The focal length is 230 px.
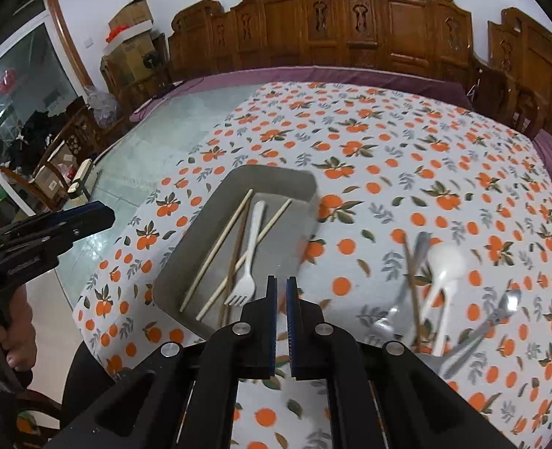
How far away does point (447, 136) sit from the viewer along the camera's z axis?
334 millimetres

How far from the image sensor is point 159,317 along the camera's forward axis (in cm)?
24.7

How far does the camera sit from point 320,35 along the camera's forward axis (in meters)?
0.899

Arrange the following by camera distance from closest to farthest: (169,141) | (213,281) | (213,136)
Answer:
(213,281)
(213,136)
(169,141)

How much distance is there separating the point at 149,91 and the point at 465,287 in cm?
206.7

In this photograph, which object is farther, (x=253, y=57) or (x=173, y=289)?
(x=253, y=57)

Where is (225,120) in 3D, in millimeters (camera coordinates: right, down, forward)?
(-127, -259, 519)

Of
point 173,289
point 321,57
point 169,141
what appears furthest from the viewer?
point 321,57

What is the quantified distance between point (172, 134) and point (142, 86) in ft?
4.445

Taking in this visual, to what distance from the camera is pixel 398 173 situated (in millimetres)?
303

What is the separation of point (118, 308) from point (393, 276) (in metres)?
0.375

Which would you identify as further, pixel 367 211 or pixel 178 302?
pixel 367 211

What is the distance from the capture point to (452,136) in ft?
1.089

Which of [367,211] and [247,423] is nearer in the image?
[247,423]

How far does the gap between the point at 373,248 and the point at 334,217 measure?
2.54 inches

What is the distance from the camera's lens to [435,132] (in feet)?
1.137

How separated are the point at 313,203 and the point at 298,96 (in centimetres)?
41.9

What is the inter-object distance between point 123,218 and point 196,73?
1.574m

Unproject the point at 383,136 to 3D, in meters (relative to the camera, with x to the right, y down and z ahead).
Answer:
(0.194, -0.160, 0.360)

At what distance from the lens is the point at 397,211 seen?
10.48 inches

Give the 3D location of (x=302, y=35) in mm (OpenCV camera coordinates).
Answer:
(140, -1056, 941)

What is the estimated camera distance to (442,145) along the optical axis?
0.322m

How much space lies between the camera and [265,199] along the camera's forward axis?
12.62 inches
